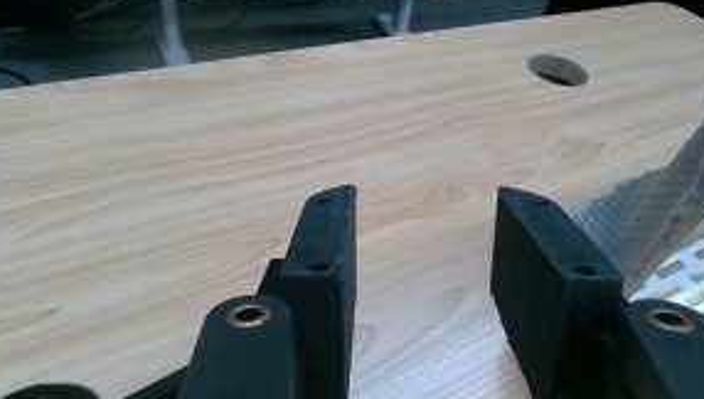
Input: Need to know how much deeper point (345, 33) is than point (178, 43). In metres, please.
Output: 0.282 metres.
Input: Find the white slatted rack and give the pixel.
Output: (702, 277)
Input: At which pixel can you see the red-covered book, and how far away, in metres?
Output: No red-covered book visible.
Input: How far does point (89, 296) lie from the point of view of this shot, in metres?
Output: 0.232 metres.
